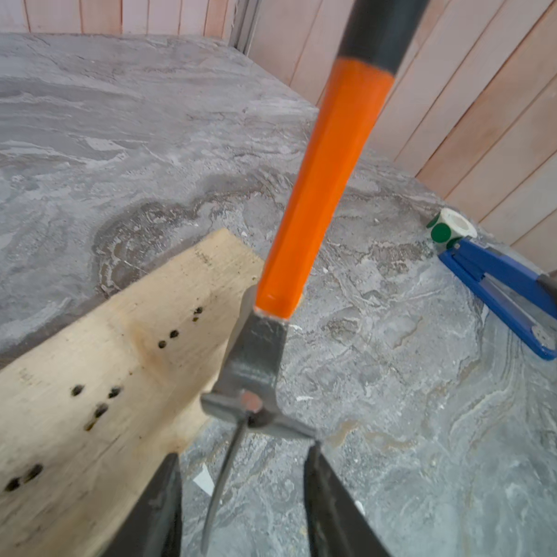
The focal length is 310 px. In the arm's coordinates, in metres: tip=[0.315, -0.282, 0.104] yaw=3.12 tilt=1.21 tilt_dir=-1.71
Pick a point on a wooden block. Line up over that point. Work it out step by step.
Wooden block: at (46, 434)
Where the gripper would land: (192, 508)
Offset right in the picture ≈ -0.067 m
Offset up in the picture ≈ 0.016 m
Picture right, in the arm's axes = (cos(yaw), sin(yaw)) = (cos(3.12), sin(3.12)) = (-1.000, 0.022)
Picture up, in the arm's axes = (-sin(yaw), cos(yaw)) = (-0.022, -1.000)
Move = offset right × picture right + offset up × picture up = -0.067 × (-1.000, 0.022) + 0.016 × (-0.022, -1.000) = (0.067, -0.017) m
New position = tip + move = (0.315, -0.282) + (0.067, -0.017) = (0.382, -0.299) m
Length of the move = √(0.067² + (-0.017)²) = 0.069 m
Lined up before the move (within 0.02 m)? 0.069 ≥ 0.02, so no
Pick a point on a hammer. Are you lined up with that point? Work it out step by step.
Hammer: at (316, 193)
Where the gripper would land: (192, 508)
Offset right in the picture ≈ 0.005 m
Offset up in the picture ≈ 0.051 m
Picture right, in the arm's axes = (cos(yaw), sin(yaw)) = (cos(3.12), sin(3.12)) = (-1.000, 0.022)
Picture up, in the arm's axes = (-sin(yaw), cos(yaw)) = (-0.022, -1.000)
Move = offset right × picture right + offset up × picture up = 0.005 × (-1.000, 0.022) + 0.051 × (-0.022, -1.000) = (-0.006, -0.051) m
New position = tip + move = (0.315, -0.282) + (-0.006, -0.051) = (0.309, -0.333) m
Length of the move = √((-0.006)² + (-0.051)²) = 0.051 m
Lined up (within 0.02 m)? 0.051 ≥ 0.02, so no
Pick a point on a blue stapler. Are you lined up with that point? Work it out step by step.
Blue stapler: at (514, 294)
Where the gripper would land: (192, 508)
Offset right in the picture ≈ 0.340 m
Offset up in the picture ≈ 0.196 m
Picture right, in the arm's axes = (cos(yaw), sin(yaw)) = (cos(3.12), sin(3.12)) = (-1.000, 0.022)
Picture up, in the arm's axes = (-sin(yaw), cos(yaw)) = (-0.022, -1.000)
Move = offset right × picture right + offset up × picture up = 0.340 × (-1.000, 0.022) + 0.196 × (-0.022, -1.000) = (-0.344, -0.189) m
New position = tip + move = (0.315, -0.282) + (-0.344, -0.189) = (-0.029, -0.471) m
Length of the move = √((-0.344)² + (-0.189)²) = 0.393 m
Lined up (within 0.02 m)? 0.393 ≥ 0.02, so no
